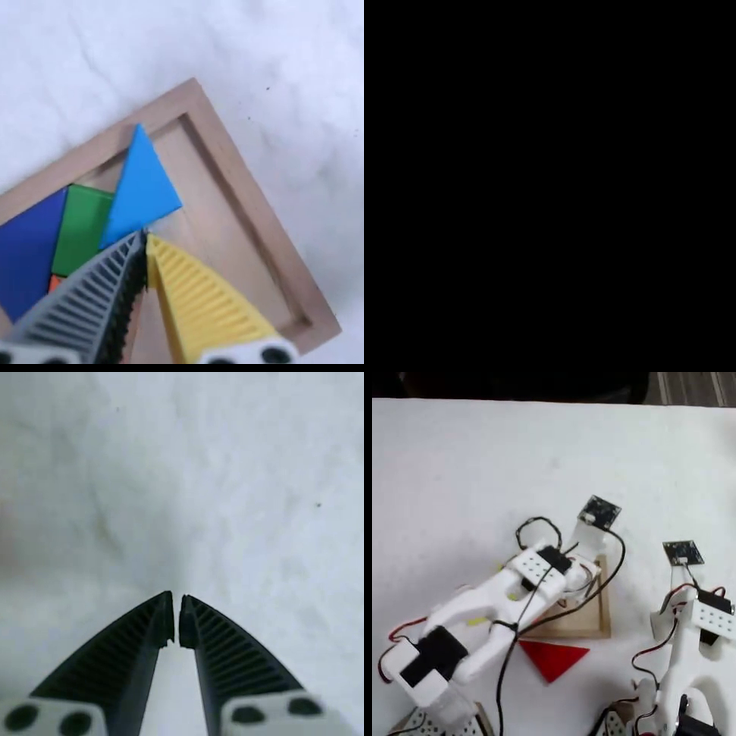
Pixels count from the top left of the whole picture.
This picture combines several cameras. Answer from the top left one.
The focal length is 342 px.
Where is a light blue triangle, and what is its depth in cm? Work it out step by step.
Location: (143, 186)
Edge pixels: (116, 185), (181, 204)
Apparent size = sqrt((181 - 116)^2 + (204 - 185)^2) = 68 px
True size ≈ 2.6 cm
Distance from the camera = focal length * true size / apparent size = 342 * 2.6 / 68 = 13.1 cm
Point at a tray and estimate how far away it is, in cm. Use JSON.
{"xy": [241, 205], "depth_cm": 14.2}
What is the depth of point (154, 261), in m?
0.11
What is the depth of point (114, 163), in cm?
13.9
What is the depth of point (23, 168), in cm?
14.0
